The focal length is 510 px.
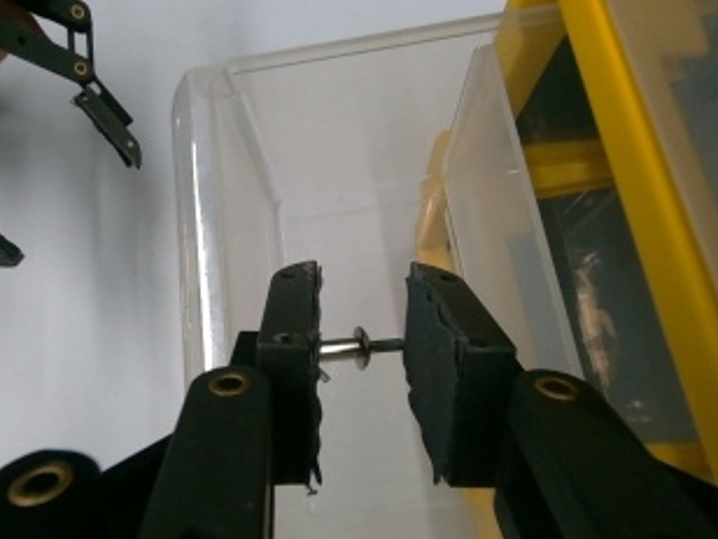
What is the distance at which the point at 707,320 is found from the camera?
92mm

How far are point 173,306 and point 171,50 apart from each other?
0.641ft

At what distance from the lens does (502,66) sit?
0.140m

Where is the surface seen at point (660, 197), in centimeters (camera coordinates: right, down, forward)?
(5.6, -1.3, 9.9)

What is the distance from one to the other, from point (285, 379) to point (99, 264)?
288 mm

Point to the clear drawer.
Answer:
(227, 220)

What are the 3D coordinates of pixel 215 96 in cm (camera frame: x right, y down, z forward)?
(-3.5, -4.2, 12.0)

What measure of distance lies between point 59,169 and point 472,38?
313mm

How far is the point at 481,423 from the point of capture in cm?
7.8

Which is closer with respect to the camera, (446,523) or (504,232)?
(504,232)

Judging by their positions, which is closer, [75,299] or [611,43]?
[611,43]

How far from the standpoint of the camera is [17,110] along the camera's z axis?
34.5cm

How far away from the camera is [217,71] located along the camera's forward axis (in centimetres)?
11.9

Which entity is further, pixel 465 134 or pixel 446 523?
pixel 446 523

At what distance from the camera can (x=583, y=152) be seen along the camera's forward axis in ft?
0.643

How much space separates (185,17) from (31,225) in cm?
19.1

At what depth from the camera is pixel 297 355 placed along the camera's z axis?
0.075 metres

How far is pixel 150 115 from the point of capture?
1.136ft
